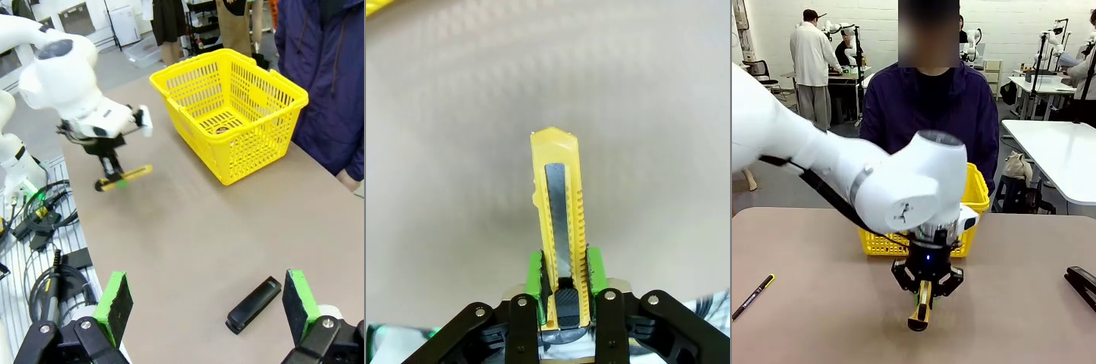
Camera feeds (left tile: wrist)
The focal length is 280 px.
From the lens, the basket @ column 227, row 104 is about 86 centimeters away.
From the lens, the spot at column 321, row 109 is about 63 centimeters away.
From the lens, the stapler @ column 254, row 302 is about 45 centimeters away.
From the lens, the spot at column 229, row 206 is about 64 centimeters away.
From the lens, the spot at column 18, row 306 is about 72 centimeters away.
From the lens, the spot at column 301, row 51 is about 61 centimeters away.
